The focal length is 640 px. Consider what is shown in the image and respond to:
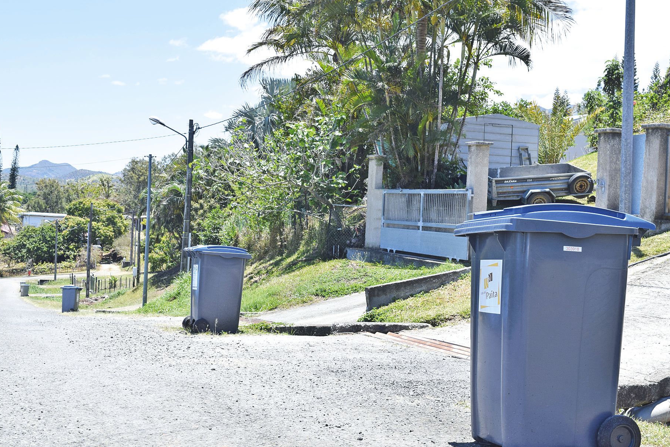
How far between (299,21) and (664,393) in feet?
67.8

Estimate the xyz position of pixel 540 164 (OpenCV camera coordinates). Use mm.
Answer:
(8312, -2404, 26172)

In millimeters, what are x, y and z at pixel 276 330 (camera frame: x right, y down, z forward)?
(-1038, 1899, 11371)

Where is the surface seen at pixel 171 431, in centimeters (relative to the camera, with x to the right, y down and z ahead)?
(-113, 143, 440)

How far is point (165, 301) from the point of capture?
24932mm

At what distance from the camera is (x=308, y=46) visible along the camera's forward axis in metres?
26.2

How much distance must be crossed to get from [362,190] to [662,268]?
13.7m

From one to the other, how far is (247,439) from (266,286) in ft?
47.0

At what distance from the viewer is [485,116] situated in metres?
23.0

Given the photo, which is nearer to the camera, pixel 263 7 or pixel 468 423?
pixel 468 423

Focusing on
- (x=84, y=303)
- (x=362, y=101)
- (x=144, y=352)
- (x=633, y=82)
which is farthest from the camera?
(x=84, y=303)

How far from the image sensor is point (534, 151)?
23895mm

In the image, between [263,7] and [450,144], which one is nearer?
[450,144]

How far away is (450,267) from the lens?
1354 cm

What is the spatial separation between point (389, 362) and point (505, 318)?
341 centimetres

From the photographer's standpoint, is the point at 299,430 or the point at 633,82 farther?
the point at 633,82

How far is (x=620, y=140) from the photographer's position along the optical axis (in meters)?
13.7

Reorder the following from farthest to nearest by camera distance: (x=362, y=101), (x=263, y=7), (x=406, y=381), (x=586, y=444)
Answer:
1. (x=263, y=7)
2. (x=362, y=101)
3. (x=406, y=381)
4. (x=586, y=444)

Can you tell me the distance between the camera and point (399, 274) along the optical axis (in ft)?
47.9

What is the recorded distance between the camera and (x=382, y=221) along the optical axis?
18.4 m

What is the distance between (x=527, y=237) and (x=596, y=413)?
4.10 ft

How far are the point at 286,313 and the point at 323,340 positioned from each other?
4767 mm

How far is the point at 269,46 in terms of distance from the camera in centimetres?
2691
